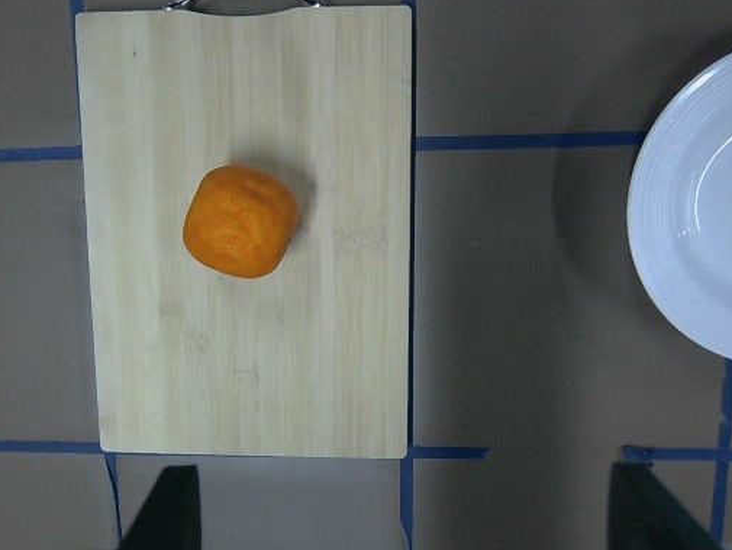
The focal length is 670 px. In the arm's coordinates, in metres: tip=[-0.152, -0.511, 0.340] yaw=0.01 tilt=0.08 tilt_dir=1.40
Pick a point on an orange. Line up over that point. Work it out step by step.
Orange: at (244, 215)
Where the gripper would land: (360, 301)
Error right in the image ≈ -0.072 m
Error up in the image ≈ 0.065 m
Image right, in the arm's axes = (cos(yaw), sin(yaw)) = (cos(0.01), sin(0.01)) = (1.000, 0.010)
Image up, in the arm's axes = (-sin(yaw), cos(yaw)) = (-0.010, 1.000)
Move = error right × image right + error up × image up = -0.072 × (1.000, 0.010) + 0.065 × (-0.010, 1.000) = (-0.073, 0.064) m
Goal = tip + move = (-0.152, -0.511) + (-0.073, 0.064) = (-0.225, -0.447) m
Distance to move = √((-0.073)² + 0.064²) = 0.097 m
Already lined up (within 0.02 m)? 0.097 ≥ 0.02, so no
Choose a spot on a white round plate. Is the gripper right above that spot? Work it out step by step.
White round plate: at (716, 190)
Where the gripper would land: (360, 301)
Error right in the image ≈ 0.257 m
Error up in the image ≈ 0.075 m
Image right, in the arm's axes = (cos(yaw), sin(yaw)) = (cos(0.01), sin(0.01)) = (1.000, 0.010)
Image up, in the arm's axes = (-sin(yaw), cos(yaw)) = (-0.010, 1.000)
Move = error right × image right + error up × image up = 0.257 × (1.000, 0.010) + 0.075 × (-0.010, 1.000) = (0.256, 0.078) m
Goal = tip + move = (-0.152, -0.511) + (0.256, 0.078) = (0.104, -0.433) m
Distance to move = √(0.256² + 0.078²) = 0.268 m
Lined up (within 0.02 m)? 0.268 ≥ 0.02, so no
